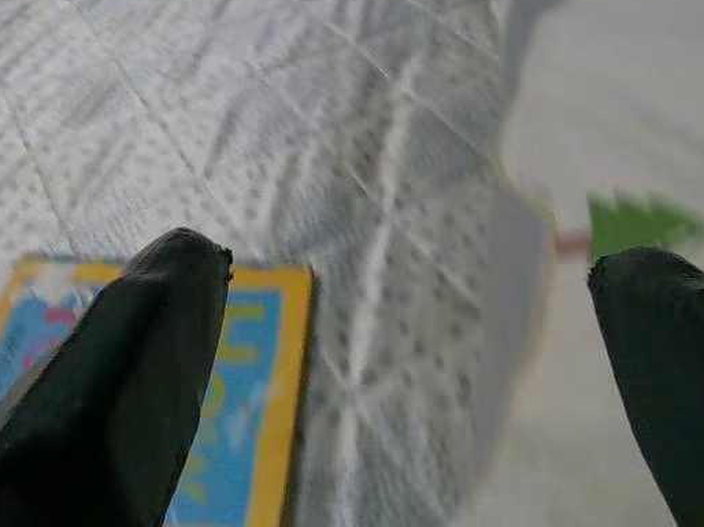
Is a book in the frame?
yes

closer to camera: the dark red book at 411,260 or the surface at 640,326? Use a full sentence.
I can't spot any dark red book.

